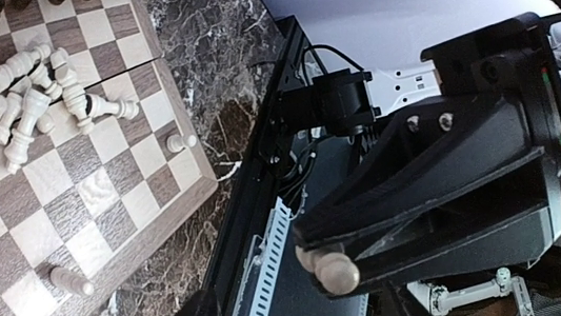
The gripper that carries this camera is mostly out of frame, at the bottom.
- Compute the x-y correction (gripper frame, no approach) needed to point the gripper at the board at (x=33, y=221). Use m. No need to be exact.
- left 0.17 meters; down 0.05 meters
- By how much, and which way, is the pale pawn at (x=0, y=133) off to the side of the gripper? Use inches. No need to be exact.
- left 7 inches
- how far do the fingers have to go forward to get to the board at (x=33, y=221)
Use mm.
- roughly 79 millimeters
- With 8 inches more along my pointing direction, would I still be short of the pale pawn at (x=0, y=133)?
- no
